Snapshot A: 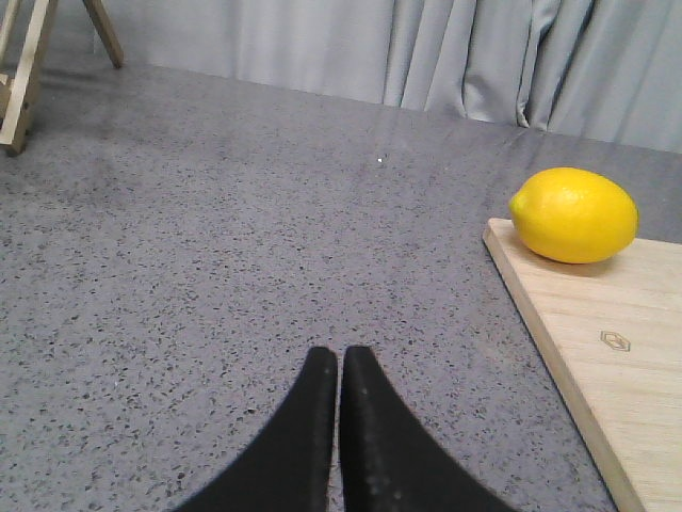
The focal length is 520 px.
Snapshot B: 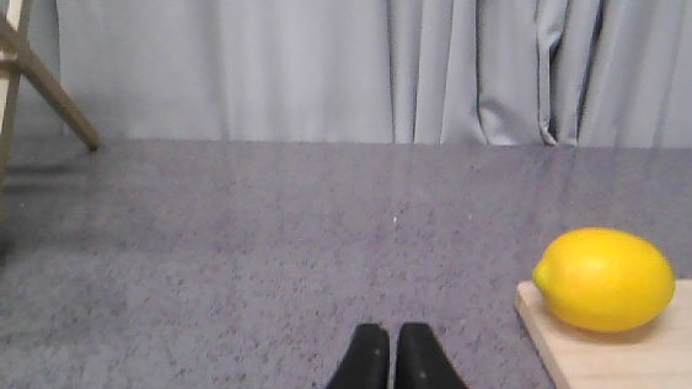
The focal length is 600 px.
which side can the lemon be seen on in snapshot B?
right
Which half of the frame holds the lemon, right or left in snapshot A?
right
